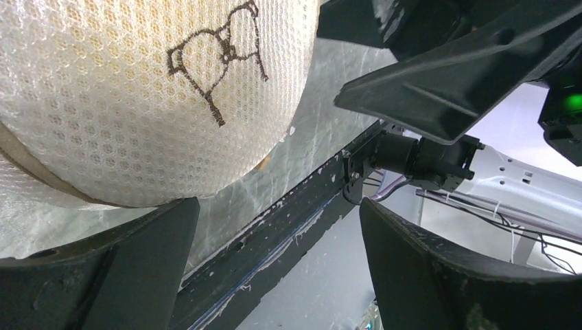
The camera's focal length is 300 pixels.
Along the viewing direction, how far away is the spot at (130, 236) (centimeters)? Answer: ~8.9cm.
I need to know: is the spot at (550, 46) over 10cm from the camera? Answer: Yes.
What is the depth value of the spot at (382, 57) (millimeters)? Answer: ~462mm.
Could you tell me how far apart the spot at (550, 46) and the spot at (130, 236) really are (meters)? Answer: ~0.190m.
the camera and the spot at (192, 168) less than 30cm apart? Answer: Yes.
